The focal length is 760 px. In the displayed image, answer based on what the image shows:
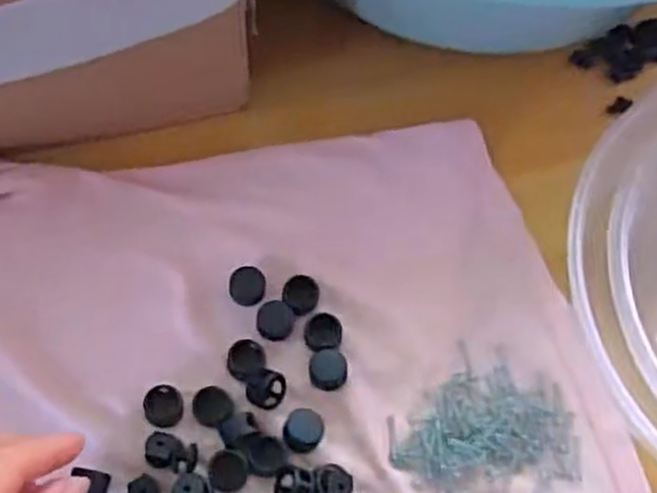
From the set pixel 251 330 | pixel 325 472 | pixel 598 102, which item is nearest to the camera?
pixel 325 472

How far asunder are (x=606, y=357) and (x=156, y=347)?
194 mm

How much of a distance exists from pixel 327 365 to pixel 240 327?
4.3 cm

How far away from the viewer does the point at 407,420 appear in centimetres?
34.0

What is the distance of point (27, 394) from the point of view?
1.067 feet

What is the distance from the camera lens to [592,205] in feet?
1.17

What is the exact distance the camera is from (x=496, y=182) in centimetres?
39.8

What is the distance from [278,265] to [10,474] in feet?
0.51

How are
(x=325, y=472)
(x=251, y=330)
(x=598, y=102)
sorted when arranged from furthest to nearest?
(x=598, y=102) > (x=251, y=330) > (x=325, y=472)

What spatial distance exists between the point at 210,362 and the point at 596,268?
0.17 m

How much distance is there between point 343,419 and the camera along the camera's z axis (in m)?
0.34

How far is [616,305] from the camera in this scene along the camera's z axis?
33.9cm

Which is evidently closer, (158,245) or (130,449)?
(130,449)

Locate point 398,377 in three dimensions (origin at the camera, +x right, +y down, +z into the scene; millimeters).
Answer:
(31, 60, 350)

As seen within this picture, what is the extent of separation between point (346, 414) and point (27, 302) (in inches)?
6.10

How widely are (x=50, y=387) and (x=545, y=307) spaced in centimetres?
23.3

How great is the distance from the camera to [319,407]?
0.34m

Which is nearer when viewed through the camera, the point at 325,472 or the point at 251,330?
the point at 325,472

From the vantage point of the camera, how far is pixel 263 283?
0.36m

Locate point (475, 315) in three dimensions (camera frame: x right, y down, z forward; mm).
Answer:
(68, 33, 369)

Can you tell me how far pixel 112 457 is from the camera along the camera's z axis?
318 mm

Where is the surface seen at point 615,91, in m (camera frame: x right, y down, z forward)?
(0.152, -0.082, 0.435)
